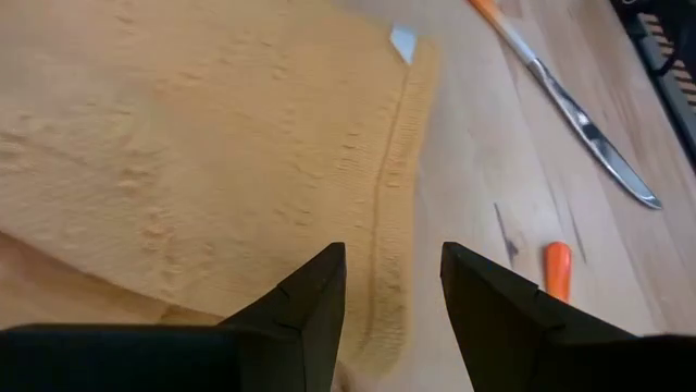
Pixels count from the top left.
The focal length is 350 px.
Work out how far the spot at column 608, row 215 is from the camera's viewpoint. 227mm
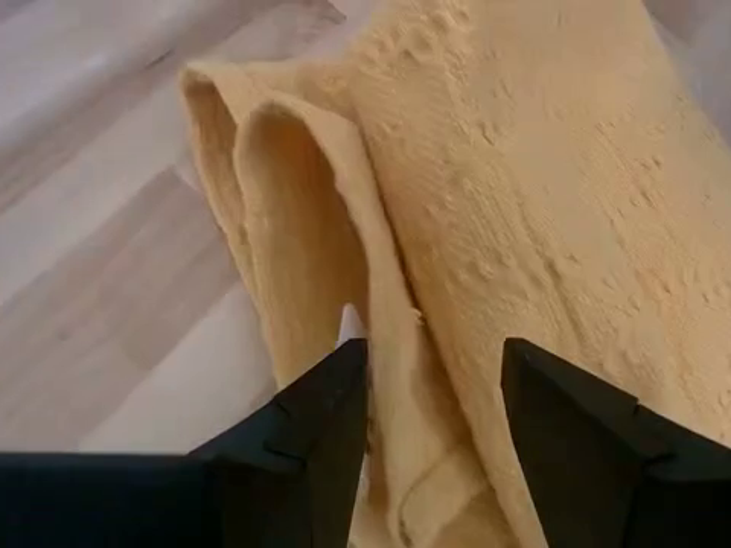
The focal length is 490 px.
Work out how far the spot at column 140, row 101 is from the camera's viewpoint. 173mm
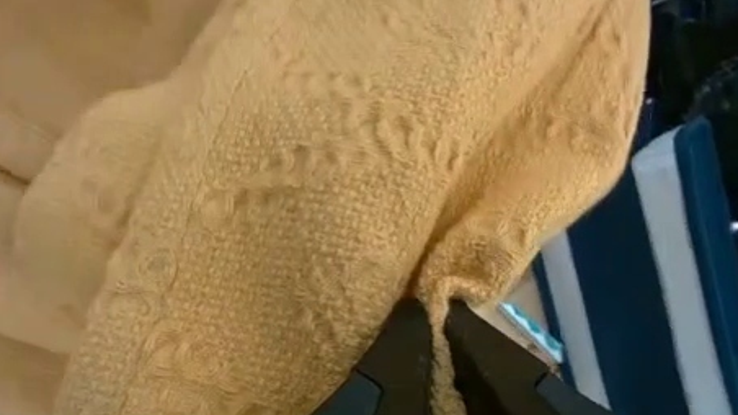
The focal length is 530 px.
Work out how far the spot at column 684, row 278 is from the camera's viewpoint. 407mm
